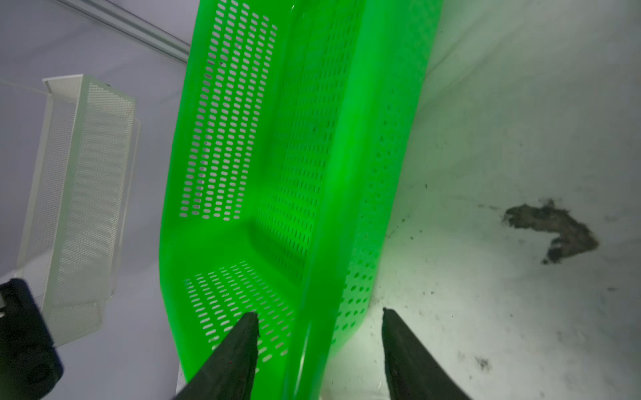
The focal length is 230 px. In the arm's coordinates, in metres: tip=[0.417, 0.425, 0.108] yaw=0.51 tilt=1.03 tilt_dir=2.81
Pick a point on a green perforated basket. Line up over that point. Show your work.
Green perforated basket: at (303, 81)
Where the gripper would land: (314, 321)
Error right in the picture ≈ -0.094 m
Error up in the picture ≈ 0.199 m
Picture right, in the arm's axes = (cos(yaw), sin(yaw)) = (cos(0.51), sin(0.51)) = (0.873, 0.488)
Picture up, in the arm's axes = (-sin(yaw), cos(yaw)) = (-0.488, 0.873)
Move = error right × picture right + error up × picture up = -0.094 × (0.873, 0.488) + 0.199 × (-0.488, 0.873) = (-0.179, 0.128) m
New position = tip + move = (0.417, 0.425) + (-0.179, 0.128) = (0.238, 0.553) m
Length of the move = √((-0.179)² + 0.128²) = 0.220 m
Lined up before the move (within 0.02 m)? 0.220 ≥ 0.02, so no
